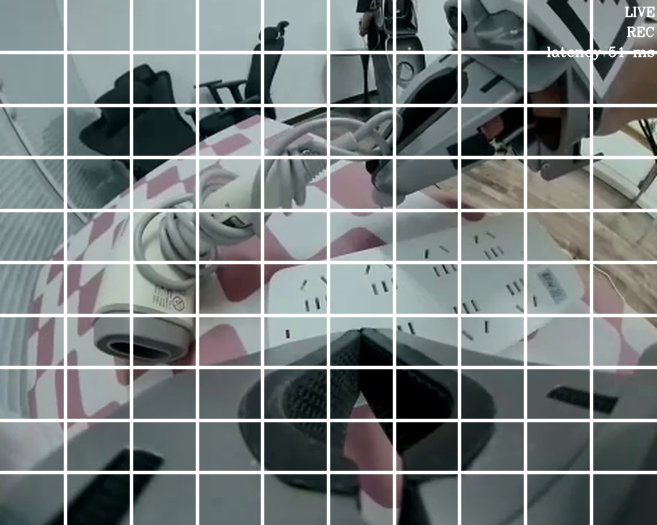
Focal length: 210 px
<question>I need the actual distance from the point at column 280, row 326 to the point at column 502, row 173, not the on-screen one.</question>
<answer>189.9 centimetres</answer>
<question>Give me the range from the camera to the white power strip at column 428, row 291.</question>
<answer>12.2 centimetres</answer>
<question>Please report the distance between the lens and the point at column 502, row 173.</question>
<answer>121.9 centimetres</answer>
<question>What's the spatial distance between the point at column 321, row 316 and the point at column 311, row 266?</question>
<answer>3.7 centimetres</answer>
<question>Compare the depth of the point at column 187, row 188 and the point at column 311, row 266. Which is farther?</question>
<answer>the point at column 187, row 188</answer>
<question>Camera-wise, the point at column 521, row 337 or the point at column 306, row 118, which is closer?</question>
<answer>the point at column 521, row 337</answer>
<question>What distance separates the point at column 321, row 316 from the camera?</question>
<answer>12.7 centimetres</answer>
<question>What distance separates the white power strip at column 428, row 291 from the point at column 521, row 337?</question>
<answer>6.5 centimetres</answer>
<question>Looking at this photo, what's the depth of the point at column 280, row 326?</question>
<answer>12.7 centimetres</answer>
